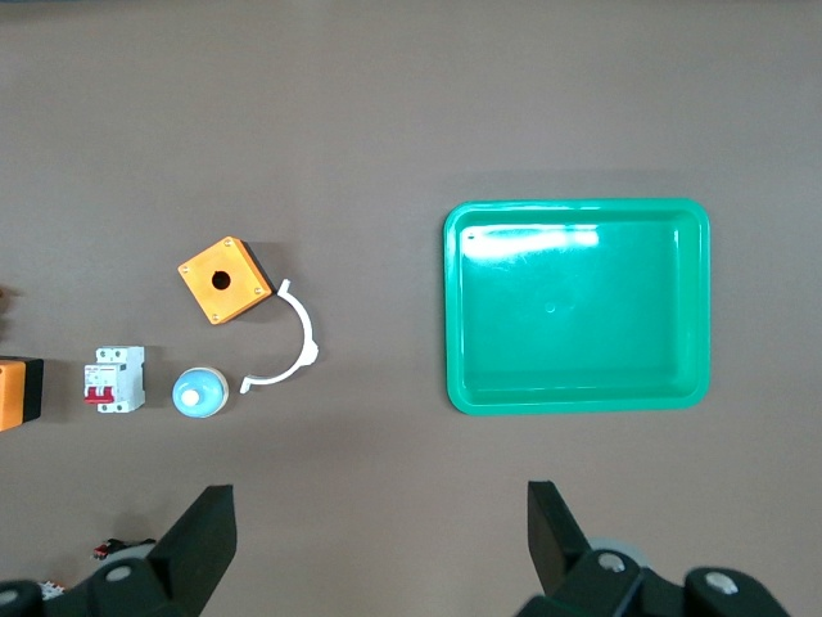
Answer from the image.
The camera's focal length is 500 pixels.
[request] How wide do my fingers need to spread to hold the blue dome?
[reply] 63 mm
[request] Guess how far the blue dome is from the lens.
[reply] 596 mm
[request] Need depth of the green tray from the camera.
[reply] 621 mm
